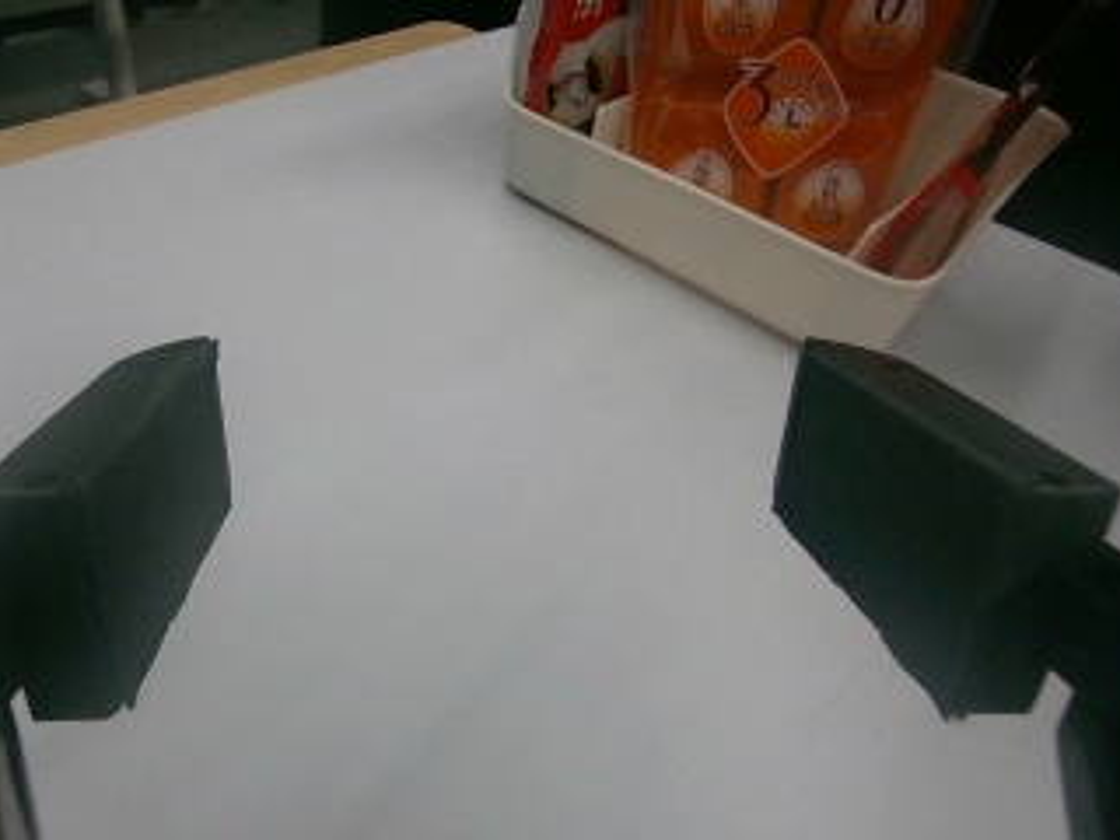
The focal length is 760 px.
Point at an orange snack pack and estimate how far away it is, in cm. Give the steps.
Position in the image: (806, 71)
Opposite edges: (631, 126), (904, 126)
Size in pixels = 904 - 631 = 273 px
Real size ≈ 13.1 cm
Distance from the camera = focal length * real size / size in pixels = 760 * 13.1 / 273 = 36.5 cm
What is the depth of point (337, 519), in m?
0.253
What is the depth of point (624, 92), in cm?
38.7
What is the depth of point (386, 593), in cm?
23.5
